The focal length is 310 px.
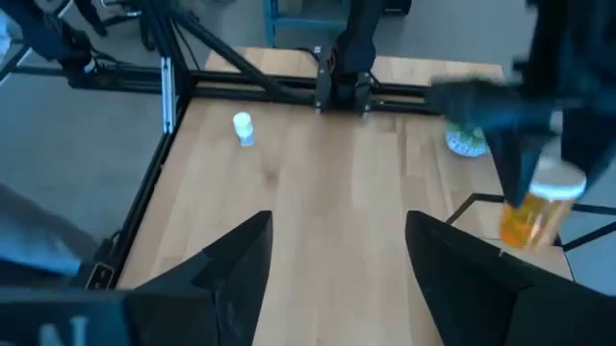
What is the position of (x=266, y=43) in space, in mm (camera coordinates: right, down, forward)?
(-265, -827, 2010)

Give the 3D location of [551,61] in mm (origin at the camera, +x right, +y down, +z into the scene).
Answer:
(151, -67, 189)

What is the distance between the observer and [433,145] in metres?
0.657

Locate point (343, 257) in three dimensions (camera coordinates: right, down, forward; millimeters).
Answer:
(62, 148, 530)

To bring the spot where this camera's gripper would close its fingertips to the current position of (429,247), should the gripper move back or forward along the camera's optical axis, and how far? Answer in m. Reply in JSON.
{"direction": "back", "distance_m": 0.026}

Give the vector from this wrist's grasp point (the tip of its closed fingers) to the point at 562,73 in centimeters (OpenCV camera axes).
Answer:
(14.5, -7.8, 7.7)

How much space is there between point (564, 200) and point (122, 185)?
5.154 feet

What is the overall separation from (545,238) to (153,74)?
2.581 ft

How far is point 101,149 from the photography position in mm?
1538

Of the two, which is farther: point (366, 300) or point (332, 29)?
point (332, 29)

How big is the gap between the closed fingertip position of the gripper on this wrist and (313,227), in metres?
0.457

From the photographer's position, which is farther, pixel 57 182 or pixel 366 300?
pixel 57 182

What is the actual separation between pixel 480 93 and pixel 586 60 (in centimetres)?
6.7

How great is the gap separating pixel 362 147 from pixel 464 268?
0.596 meters

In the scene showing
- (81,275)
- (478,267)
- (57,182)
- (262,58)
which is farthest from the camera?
(57,182)

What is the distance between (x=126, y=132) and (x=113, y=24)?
1.033m

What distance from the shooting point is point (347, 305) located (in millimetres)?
489

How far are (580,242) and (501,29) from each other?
2.215 metres

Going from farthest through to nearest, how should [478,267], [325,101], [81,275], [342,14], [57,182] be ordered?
1. [342,14]
2. [57,182]
3. [325,101]
4. [81,275]
5. [478,267]

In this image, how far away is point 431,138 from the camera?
2.193 ft

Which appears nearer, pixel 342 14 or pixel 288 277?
pixel 288 277

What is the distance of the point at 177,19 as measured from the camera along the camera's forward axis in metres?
0.551

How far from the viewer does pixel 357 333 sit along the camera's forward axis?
468mm

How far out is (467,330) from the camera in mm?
68

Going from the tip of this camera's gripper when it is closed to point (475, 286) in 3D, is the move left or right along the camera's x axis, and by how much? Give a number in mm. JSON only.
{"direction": "right", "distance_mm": 25}

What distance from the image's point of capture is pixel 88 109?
1689 mm

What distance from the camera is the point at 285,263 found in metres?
0.524
